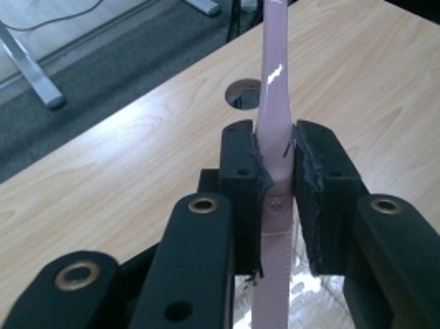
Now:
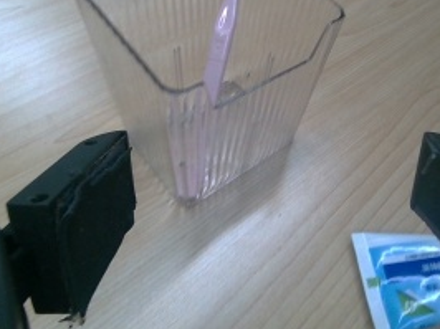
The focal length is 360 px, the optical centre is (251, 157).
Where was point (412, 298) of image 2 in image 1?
out of view
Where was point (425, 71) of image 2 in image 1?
out of view
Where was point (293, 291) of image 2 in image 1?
out of view
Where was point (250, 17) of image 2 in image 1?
hidden
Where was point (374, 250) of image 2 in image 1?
out of view
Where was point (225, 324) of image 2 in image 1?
out of view
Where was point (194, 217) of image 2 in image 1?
out of view
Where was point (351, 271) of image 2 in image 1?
out of view
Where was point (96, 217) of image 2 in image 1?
on the gripper
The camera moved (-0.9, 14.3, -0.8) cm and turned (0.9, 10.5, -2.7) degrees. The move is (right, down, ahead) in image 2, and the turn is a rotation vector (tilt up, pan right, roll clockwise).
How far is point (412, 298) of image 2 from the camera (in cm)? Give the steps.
Same point in image 1: out of view, so can't triangulate
Depth ≈ 19.5 cm
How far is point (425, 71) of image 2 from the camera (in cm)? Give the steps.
Same point in image 1: out of view, so can't triangulate
Depth ≈ 33.7 cm
